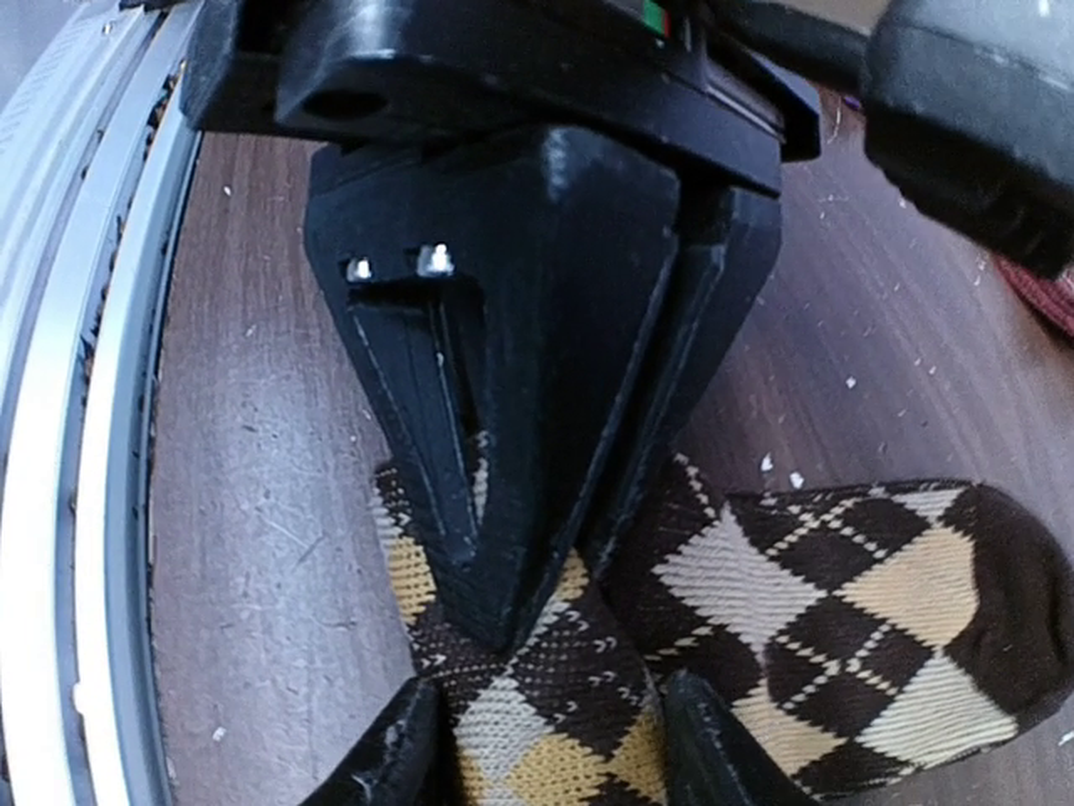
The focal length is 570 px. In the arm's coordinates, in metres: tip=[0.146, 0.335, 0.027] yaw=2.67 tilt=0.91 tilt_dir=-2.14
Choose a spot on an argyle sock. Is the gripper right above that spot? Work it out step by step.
Argyle sock: pixel (881, 628)
Where the gripper would land: (553, 705)
Gap right in the image ≈ 0.082 m
Gap up in the image ≈ 0.009 m
Image right, in the arm's axes = (cos(yaw), sin(yaw)) = (cos(2.67), sin(2.67)) = (-0.891, 0.454)
Image up, in the arm's axes = (-sin(yaw), cos(yaw)) = (-0.454, -0.891)
Move = gap right × image right + gap up × image up = 0.082 × (-0.891, 0.454) + 0.009 × (-0.454, -0.891) = (-0.077, 0.029) m
New position = tip + move = (0.146, 0.335) + (-0.077, 0.029) = (0.069, 0.364) m
Length of the move = √((-0.077)² + 0.029²) = 0.082 m
Lined up (within 0.02 m)? 0.082 ≥ 0.02, so no
